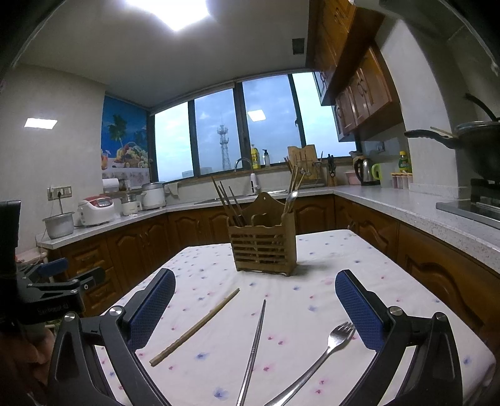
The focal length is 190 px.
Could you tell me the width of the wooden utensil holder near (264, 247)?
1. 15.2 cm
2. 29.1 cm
1.
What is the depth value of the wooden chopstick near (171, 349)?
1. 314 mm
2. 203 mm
2.
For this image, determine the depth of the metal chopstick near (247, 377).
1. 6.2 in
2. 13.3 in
1.
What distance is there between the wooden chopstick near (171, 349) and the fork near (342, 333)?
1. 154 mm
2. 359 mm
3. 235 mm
3.
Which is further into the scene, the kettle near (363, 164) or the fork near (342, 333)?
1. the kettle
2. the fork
1.
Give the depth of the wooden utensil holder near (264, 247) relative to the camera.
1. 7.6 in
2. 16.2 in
2.
